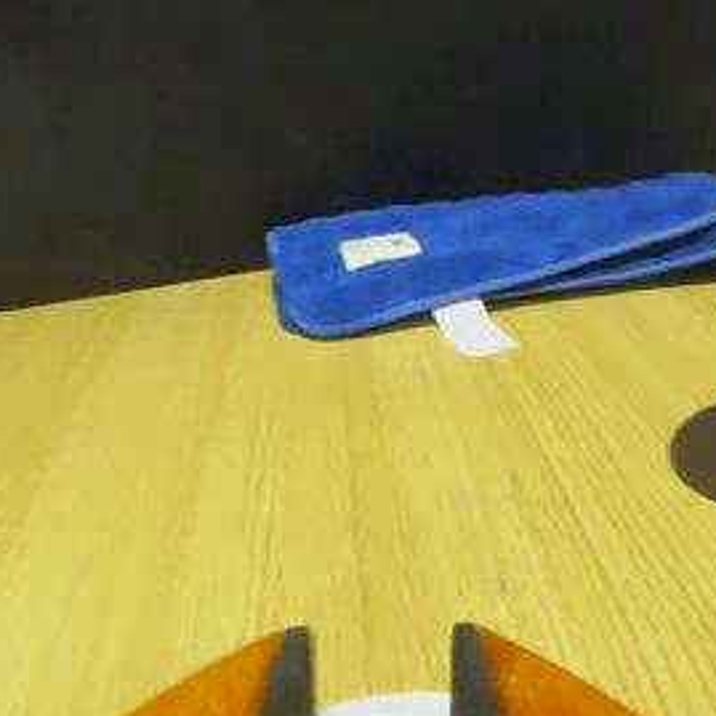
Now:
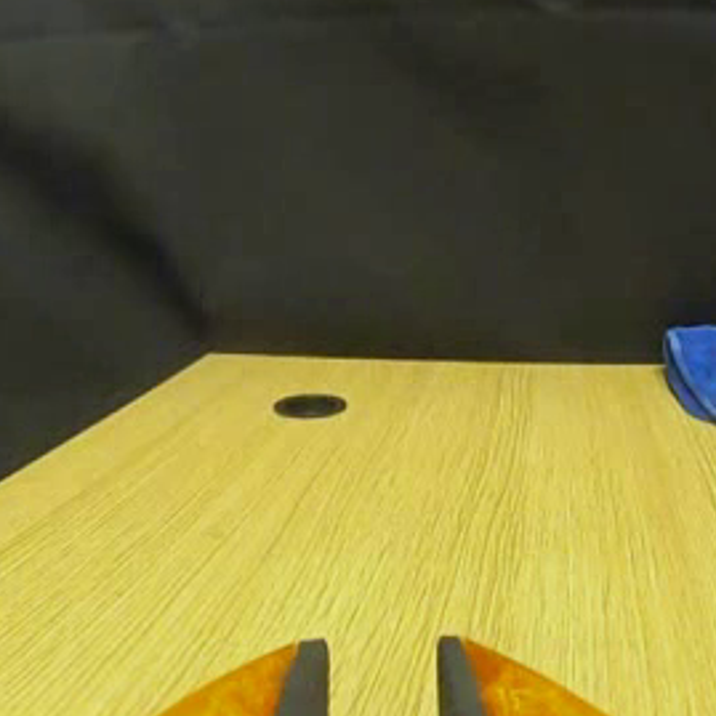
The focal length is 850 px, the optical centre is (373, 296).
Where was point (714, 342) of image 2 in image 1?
[316, 237]
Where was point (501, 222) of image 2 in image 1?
[62, 151]
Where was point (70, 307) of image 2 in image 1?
out of view
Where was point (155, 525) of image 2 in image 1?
out of view
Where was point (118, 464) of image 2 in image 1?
out of view
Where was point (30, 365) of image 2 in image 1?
out of view
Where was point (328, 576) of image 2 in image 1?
out of view
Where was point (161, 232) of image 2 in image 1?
out of view
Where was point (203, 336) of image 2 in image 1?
out of view
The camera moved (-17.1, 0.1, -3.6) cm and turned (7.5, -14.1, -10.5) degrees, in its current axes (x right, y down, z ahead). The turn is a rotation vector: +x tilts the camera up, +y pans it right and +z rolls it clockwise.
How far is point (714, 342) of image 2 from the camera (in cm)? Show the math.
Match in image 1: (316, 237)
Lens distortion: too large to triangulate
Depth by eye ≈ 66.9 cm
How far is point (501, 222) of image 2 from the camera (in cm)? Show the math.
Match in image 1: (62, 151)
Lens distortion: too large to triangulate
Depth by eye ≈ 70.9 cm
